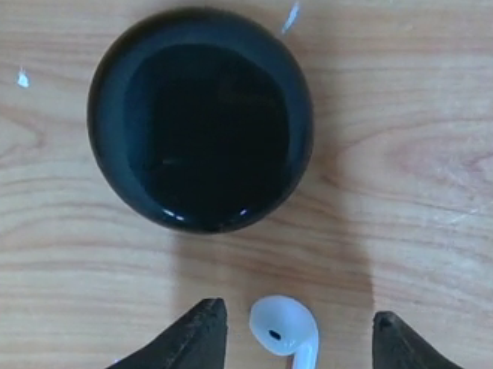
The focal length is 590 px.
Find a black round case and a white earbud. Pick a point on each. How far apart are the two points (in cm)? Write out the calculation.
Black round case: at (199, 118), depth ≈ 12.1 cm
White earbud: at (287, 342), depth ≈ 16.0 cm
Offset in the image plane ≈ 5.6 cm
Depth offset = 16.0 - 12.1 = 3.9 cm
Distance = sqrt(offset in the image plane^2 + depth offset^2) = sqrt(5.6^2 + 3.9^2) = 6.8 cm
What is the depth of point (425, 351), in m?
0.11
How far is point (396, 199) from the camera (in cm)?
14.8
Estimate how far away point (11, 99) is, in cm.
13.8
